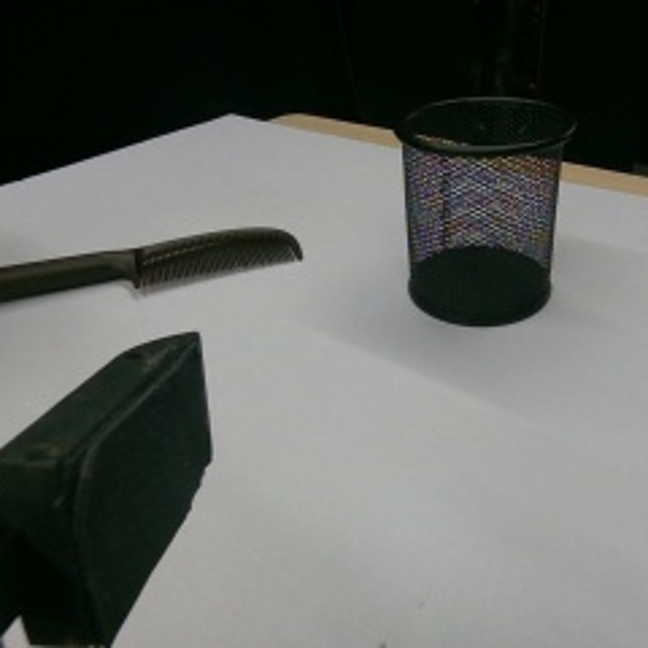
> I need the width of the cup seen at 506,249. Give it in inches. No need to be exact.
About 3 inches across.
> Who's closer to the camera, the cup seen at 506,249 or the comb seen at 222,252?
The cup is nearer.
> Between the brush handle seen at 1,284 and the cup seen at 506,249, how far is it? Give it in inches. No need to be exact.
About 12 inches apart.
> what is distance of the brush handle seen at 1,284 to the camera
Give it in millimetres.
Its depth is about 348 millimetres.
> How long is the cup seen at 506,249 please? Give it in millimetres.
It measures roughly 127 millimetres.
